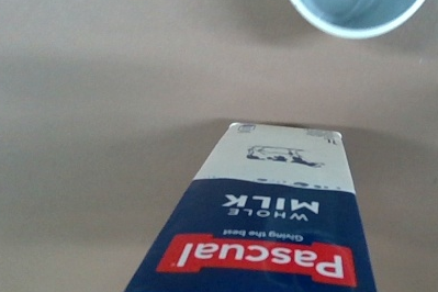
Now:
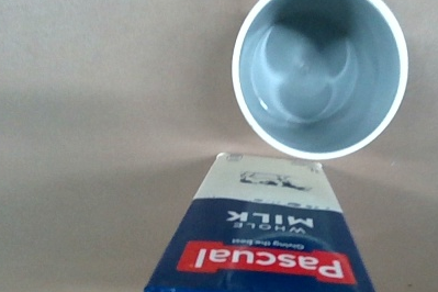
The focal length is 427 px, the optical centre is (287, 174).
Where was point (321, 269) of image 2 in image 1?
moved
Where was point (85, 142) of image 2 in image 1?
[125, 48]
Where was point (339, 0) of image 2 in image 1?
out of view
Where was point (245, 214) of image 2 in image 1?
moved
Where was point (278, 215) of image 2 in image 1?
moved
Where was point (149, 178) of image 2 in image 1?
[188, 82]
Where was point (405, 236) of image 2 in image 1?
[432, 132]
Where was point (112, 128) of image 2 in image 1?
[151, 34]
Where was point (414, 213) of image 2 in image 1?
out of view
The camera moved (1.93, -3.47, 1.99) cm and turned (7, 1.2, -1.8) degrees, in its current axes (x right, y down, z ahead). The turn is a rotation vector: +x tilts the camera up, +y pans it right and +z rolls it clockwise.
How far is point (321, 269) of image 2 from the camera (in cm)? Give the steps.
Match in image 1: it moved, so can't triangulate
Depth by eye ≈ 14.2 cm
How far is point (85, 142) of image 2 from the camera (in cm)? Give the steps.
Match in image 1: (125, 48)
Lens distortion: small
Corrected for the turn = (125, 48) rotated by (-7, -1.2, 1.8) degrees = (123, 97)
Disparity in y = 97 - 142 = -45 px
Pixels from centre = 97 - 174 = -77 px
Depth = (focal length × move down - pixels from centre × move ahead) / disparity = (427 × (-3.47) - (-77) × 1.99) / (-45) = (-1481.69 - (-153.23)) / (-45) = -1328.46 / (-45) = 29.5 cm
